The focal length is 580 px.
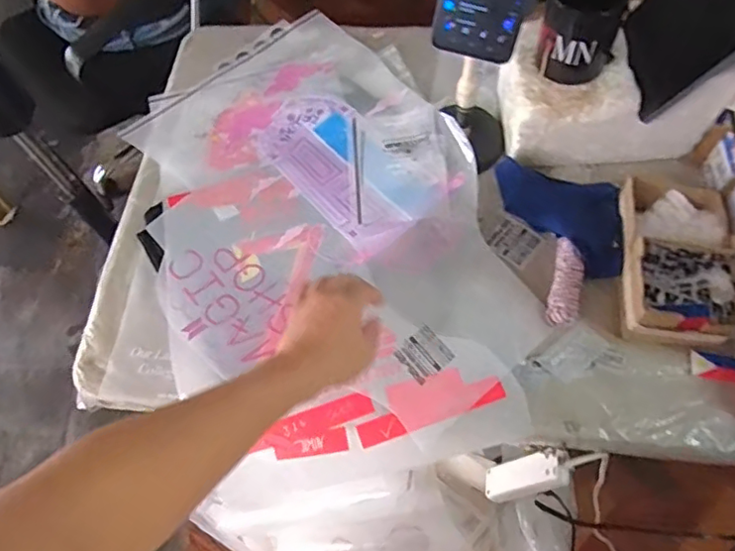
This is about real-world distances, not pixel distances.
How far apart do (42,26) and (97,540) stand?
1382 millimetres

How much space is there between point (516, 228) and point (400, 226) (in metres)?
0.144

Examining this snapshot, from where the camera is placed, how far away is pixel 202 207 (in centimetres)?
73.8

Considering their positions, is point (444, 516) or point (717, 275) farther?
point (444, 516)

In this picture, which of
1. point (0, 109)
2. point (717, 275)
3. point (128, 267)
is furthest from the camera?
point (0, 109)

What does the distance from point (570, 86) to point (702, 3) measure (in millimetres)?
172

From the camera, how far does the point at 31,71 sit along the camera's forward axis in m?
1.330

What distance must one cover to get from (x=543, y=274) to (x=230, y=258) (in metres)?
0.374

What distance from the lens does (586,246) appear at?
0.692m

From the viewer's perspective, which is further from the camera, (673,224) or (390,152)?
(390,152)

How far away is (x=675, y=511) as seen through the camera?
3.866 ft

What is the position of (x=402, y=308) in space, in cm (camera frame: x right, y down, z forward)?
(4.1, 3.9, 67.1)

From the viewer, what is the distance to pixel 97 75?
4.378 ft

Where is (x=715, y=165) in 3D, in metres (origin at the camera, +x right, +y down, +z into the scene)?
(0.428, -0.136, 0.710)

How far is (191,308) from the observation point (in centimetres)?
66.3

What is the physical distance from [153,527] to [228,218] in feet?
1.400

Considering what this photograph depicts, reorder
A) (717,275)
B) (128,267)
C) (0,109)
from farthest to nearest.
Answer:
(0,109) > (128,267) > (717,275)

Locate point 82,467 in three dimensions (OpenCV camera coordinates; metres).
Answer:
(-0.169, 0.114, 0.343)

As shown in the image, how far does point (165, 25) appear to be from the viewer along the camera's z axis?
1344 mm

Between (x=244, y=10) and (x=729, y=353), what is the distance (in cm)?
161.8

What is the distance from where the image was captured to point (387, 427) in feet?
2.004

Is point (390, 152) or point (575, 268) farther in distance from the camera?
point (390, 152)

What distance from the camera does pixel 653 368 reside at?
627 mm
